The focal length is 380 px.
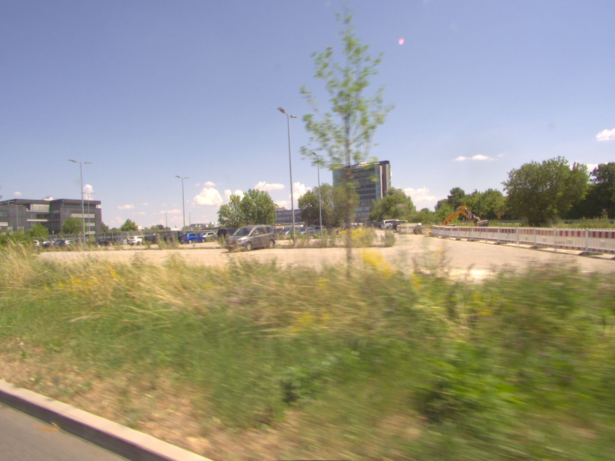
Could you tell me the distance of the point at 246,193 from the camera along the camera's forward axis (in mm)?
73208

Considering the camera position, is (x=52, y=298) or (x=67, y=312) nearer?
(x=67, y=312)

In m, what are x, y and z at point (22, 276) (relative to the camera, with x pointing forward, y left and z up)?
(8.65, 6.49, -1.00)

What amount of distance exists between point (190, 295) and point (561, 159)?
43.8 meters

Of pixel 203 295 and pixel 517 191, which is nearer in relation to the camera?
pixel 203 295

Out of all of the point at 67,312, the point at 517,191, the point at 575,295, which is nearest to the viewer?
the point at 575,295

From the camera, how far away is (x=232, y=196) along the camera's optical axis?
77.1 meters

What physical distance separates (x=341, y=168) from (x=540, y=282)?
311 centimetres

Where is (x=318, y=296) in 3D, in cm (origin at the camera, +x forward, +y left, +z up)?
(466, -14, -79)

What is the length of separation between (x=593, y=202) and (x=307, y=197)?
5217cm

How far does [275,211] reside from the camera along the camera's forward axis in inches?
2965

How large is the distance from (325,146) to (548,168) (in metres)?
41.7

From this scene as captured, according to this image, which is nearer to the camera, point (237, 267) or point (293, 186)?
point (237, 267)

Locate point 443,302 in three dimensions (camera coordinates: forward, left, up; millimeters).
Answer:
(4853, -1764, -899)

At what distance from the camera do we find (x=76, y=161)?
44.7 m

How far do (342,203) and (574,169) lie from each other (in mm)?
36262

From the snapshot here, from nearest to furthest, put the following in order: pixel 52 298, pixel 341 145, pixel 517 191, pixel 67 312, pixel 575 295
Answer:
pixel 575 295
pixel 341 145
pixel 67 312
pixel 52 298
pixel 517 191

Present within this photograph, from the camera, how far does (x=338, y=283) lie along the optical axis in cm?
500

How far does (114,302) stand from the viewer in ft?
20.3

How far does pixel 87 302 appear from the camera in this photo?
262 inches

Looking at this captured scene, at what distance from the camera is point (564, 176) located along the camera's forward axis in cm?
3791

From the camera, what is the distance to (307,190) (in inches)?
2660

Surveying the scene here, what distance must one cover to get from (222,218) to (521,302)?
74188mm
